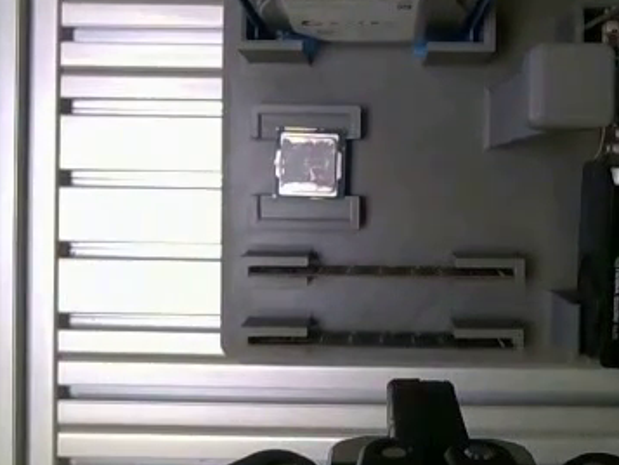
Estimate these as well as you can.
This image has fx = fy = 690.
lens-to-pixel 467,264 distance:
343mm
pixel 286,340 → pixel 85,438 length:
132mm
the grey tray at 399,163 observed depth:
362mm
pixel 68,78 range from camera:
383mm
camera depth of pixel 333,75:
361mm
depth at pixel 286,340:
357mm
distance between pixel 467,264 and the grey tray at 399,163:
64mm
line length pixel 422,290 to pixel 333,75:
124mm
